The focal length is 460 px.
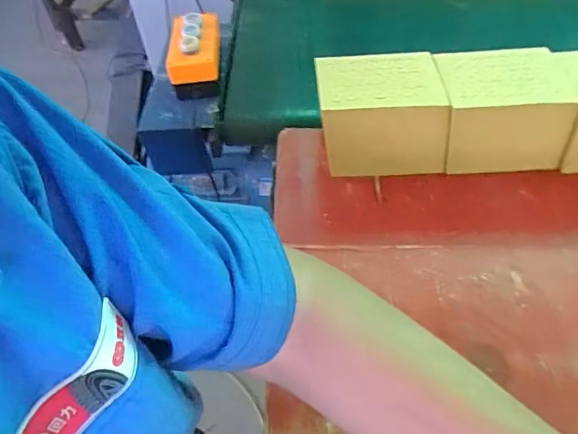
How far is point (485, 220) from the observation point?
0.588 m

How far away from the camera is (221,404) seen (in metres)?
1.290

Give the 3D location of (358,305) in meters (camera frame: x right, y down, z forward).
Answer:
(0.043, 0.054, 0.285)

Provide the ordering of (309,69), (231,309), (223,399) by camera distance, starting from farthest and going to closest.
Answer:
1. (223,399)
2. (309,69)
3. (231,309)

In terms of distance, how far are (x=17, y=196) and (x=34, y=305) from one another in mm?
42

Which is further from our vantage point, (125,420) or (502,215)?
(502,215)

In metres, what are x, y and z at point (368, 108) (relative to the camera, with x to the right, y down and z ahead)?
(0.099, -0.135, 0.564)

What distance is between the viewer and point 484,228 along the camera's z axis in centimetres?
58.1

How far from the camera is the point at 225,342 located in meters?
0.253

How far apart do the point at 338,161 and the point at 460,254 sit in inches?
7.78

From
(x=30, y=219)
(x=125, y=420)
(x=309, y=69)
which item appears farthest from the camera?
(x=309, y=69)

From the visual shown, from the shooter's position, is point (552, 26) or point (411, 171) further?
point (552, 26)

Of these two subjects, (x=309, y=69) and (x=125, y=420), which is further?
(x=309, y=69)

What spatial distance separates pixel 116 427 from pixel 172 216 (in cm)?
9.9

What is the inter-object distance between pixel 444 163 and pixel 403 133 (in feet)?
0.269

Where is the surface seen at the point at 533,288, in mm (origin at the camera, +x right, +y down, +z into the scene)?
(282, 82, 531)

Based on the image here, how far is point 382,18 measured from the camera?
1.002m

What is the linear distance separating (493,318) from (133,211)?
1.405 ft

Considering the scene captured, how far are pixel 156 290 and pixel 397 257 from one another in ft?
1.293

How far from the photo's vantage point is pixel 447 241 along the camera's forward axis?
1.888 ft

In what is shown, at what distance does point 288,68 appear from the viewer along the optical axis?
0.844 metres

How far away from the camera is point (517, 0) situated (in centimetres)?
103.1

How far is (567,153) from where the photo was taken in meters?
0.616
